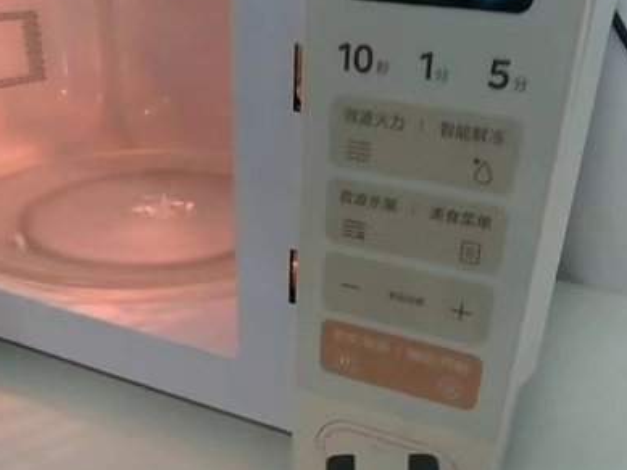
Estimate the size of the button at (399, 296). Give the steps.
Real size ~ 5.8 cm
Edge pixels: (324, 280), (489, 317)
Apparent size = sqrt((489 - 324)**2 + (317 - 280)**2) = 169 px
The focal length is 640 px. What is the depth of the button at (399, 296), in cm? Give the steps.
Distance from the camera = focal length * real size / apparent size = 640 * 5.8 / 169 = 22.0 cm
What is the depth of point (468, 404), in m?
0.221
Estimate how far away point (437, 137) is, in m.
0.188
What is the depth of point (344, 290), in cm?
22.1
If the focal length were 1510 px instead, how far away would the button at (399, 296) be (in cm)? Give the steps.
Distance from the camera = focal length * real size / apparent size = 1510 * 5.8 / 169 = 51.8 cm
